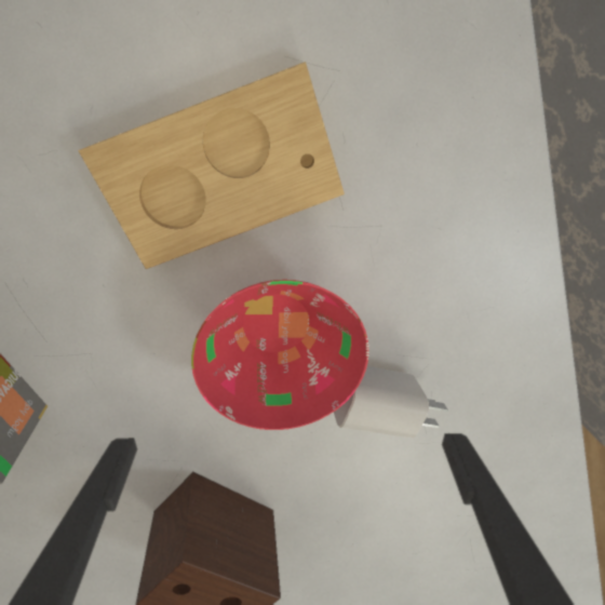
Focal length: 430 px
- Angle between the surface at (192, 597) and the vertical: 89 deg
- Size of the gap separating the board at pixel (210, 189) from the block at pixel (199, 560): 148 mm
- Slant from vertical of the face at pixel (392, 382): 0 deg
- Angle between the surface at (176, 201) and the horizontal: 0 deg
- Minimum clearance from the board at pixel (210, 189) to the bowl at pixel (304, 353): 26 mm
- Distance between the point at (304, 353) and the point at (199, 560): 128 mm
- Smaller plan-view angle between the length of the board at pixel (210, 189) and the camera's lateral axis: 19 deg
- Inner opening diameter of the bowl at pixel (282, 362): 83 mm
